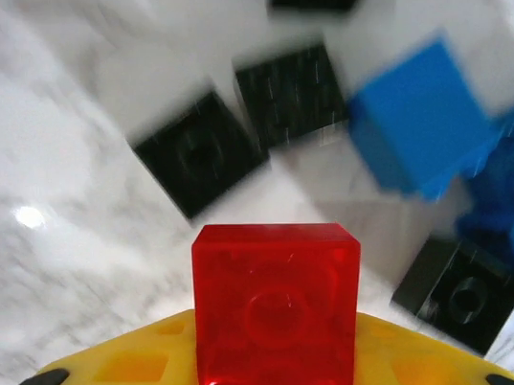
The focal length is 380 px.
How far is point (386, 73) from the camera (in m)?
0.112
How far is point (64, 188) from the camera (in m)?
0.134
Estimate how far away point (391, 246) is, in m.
0.149
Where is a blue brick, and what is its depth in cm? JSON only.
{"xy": [421, 131], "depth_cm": 11.4}
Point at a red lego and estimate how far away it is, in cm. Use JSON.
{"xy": [277, 284], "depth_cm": 7.0}
